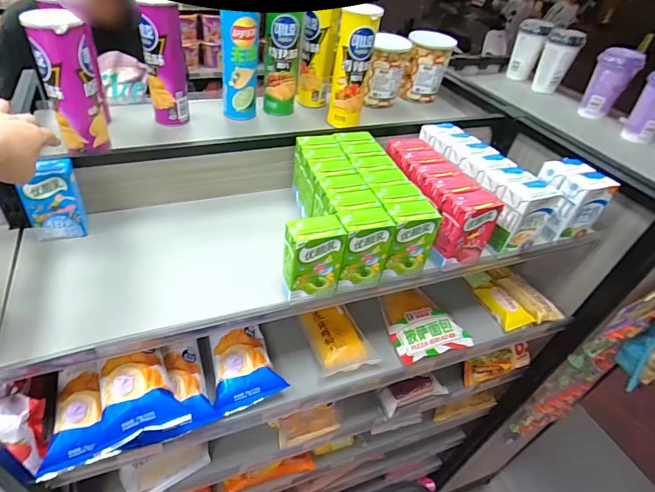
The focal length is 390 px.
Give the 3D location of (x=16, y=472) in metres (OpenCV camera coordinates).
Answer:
(-0.337, 0.246, 0.395)

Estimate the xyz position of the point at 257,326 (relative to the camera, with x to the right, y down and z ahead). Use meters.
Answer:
(-0.113, 0.129, 0.619)

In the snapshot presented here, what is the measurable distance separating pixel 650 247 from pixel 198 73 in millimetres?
1537

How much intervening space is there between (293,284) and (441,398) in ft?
1.676

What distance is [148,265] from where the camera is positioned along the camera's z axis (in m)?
0.546

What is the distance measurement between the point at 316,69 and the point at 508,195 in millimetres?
457

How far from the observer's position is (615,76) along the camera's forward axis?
923 mm

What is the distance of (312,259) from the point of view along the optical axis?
47.0 centimetres

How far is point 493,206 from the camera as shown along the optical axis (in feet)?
1.807

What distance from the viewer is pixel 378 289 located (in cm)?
56.5

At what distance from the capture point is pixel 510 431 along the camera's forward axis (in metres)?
1.001

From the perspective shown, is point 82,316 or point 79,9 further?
point 79,9

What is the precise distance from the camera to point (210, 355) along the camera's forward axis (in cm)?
59.9

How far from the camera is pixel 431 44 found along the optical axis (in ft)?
2.917

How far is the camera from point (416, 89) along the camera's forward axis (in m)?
0.933

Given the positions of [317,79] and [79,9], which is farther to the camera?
[79,9]

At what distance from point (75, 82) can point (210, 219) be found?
0.273 metres

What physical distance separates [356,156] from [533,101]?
71.6 cm

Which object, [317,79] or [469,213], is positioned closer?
[469,213]

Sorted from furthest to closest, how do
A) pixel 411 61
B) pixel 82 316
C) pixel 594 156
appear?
pixel 411 61 > pixel 594 156 > pixel 82 316

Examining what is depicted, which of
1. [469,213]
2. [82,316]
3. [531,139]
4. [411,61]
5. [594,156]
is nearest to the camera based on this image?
[82,316]

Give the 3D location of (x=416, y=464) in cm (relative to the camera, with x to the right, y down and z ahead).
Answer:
(26.9, 67.3, 124.9)

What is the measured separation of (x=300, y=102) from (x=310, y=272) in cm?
50.8
